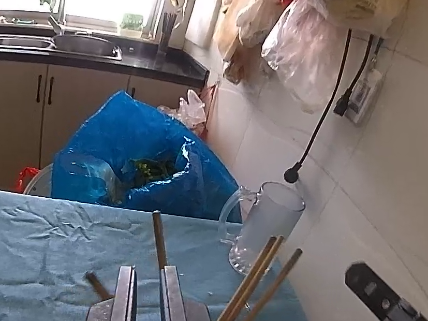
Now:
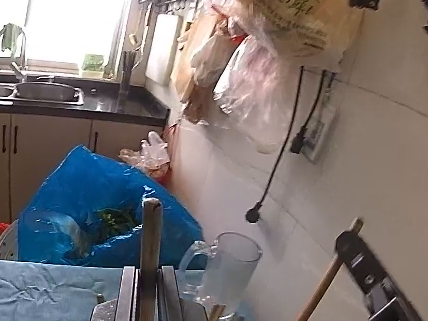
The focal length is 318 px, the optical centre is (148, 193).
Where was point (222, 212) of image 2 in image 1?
[259, 170]
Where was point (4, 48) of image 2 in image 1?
[43, 1]
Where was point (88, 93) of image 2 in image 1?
[126, 51]
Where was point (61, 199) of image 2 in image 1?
[99, 143]
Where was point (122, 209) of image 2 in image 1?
[158, 161]
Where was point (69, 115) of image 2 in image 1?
[106, 69]
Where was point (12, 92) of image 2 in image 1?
[49, 45]
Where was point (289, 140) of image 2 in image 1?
[334, 101]
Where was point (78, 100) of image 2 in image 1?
[116, 55]
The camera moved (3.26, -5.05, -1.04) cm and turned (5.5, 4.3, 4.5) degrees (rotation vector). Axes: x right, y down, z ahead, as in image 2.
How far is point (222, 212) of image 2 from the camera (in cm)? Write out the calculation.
Same point in image 1: (259, 170)
Lens distortion: too large to triangulate
Depth by eye ≈ 92.1 cm
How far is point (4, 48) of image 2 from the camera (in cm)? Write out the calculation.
Same point in image 1: (43, 1)
Lens distortion: too large to triangulate
Depth by eye ≈ 143.0 cm
